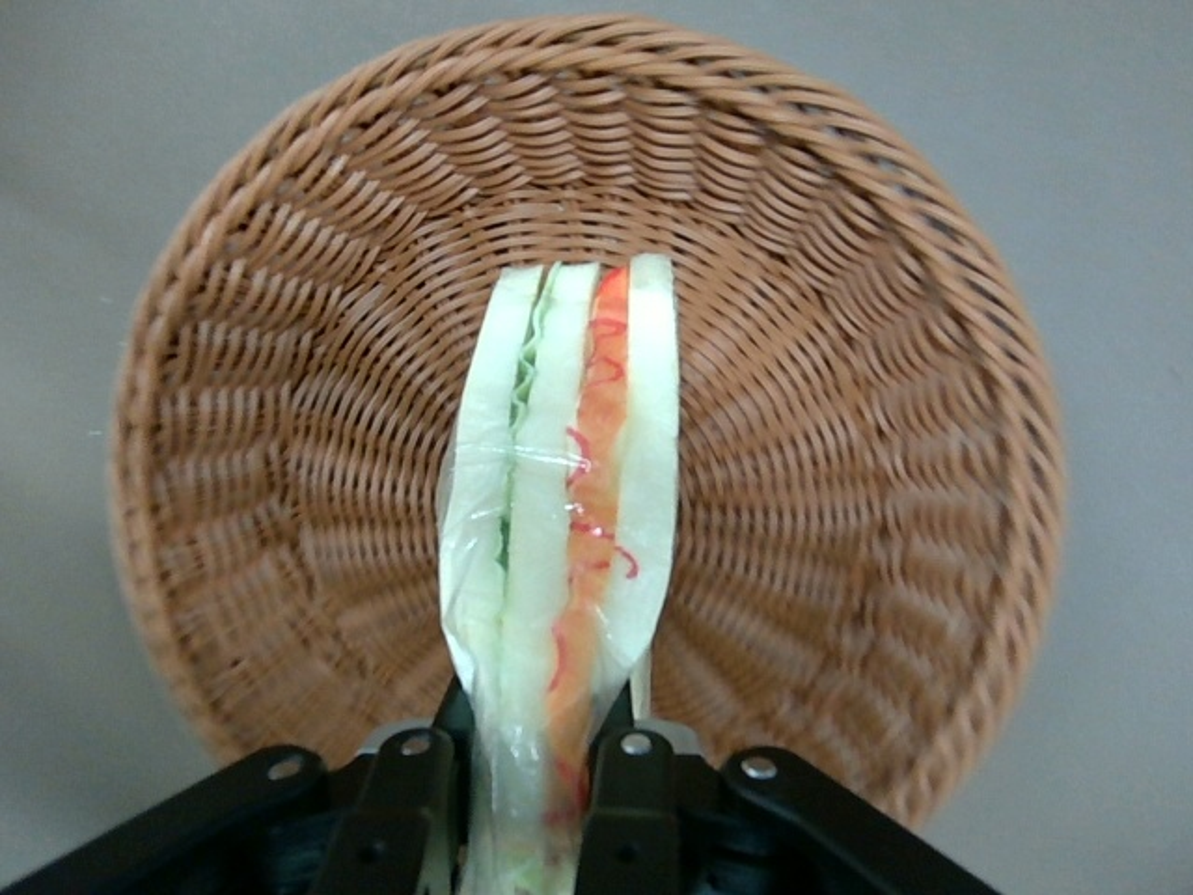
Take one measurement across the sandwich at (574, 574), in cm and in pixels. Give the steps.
Physical span ≈ 4.6 cm
Edges: (440, 572), (669, 576)
Apparent span = √((669 − 440)² + (576 − 572)²) = 229 px
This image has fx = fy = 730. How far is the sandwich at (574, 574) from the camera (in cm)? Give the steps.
Distance from the camera = focal length × physical span / apparent span = 730 × 4.6 / 229 = 14.7 cm
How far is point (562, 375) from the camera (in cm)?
15.9
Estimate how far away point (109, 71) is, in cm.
26.0
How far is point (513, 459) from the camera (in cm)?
15.1
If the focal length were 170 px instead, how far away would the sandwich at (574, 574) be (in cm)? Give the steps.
Distance from the camera = focal length × physical span / apparent span = 170 × 4.6 / 229 = 3.4 cm
